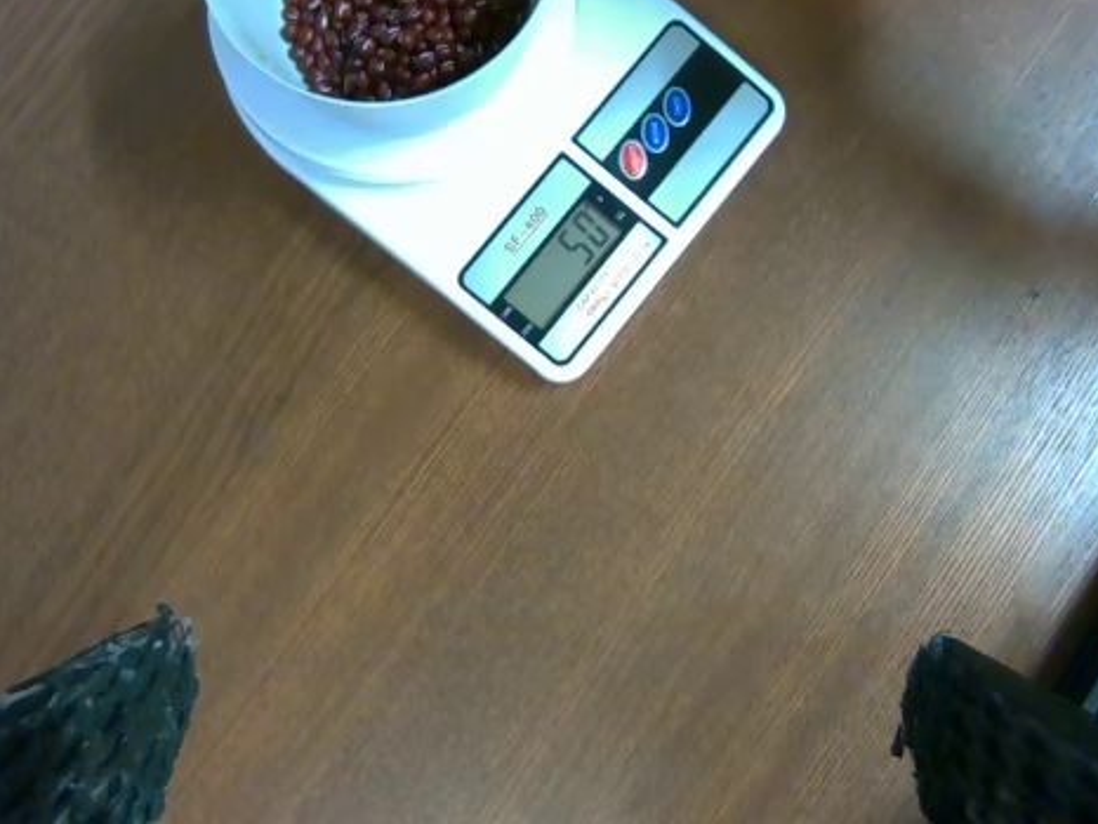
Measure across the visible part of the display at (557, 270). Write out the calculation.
Physical size ≈ 5.1 cm
Opposite edges: (523, 312), (604, 215)
Apparent size = sqrt((604 - 523)^2 + (312 - 215)^2) = 126 px
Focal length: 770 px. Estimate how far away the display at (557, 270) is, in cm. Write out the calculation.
Distance from the camera = focal length * physical size / apparent size = 770 * 5.1 / 126 = 31.2 cm
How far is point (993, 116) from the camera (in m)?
0.330
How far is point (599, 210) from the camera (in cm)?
30.7
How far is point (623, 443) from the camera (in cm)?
31.6
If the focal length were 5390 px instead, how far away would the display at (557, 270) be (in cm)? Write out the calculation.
Distance from the camera = focal length * physical size / apparent size = 5390 * 5.1 / 126 = 218.2 cm
